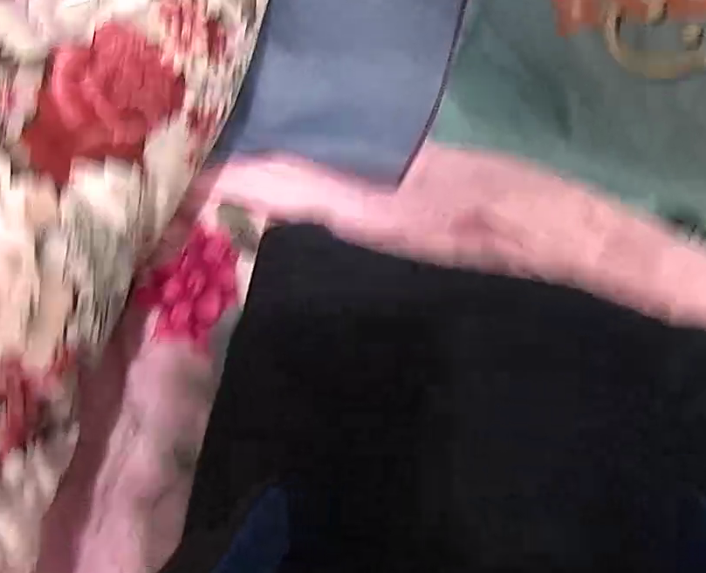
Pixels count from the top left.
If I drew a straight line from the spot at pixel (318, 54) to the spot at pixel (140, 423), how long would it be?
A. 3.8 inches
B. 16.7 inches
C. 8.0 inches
C.
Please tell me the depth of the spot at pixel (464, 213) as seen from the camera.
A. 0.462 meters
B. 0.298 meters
B.
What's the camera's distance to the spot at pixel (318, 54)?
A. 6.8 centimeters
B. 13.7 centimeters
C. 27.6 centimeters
C.
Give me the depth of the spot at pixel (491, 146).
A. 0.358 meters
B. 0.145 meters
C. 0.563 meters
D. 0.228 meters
A.
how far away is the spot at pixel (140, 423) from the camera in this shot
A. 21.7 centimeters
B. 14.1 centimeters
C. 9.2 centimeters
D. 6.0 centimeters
A.
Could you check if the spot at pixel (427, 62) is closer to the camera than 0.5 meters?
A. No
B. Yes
B.
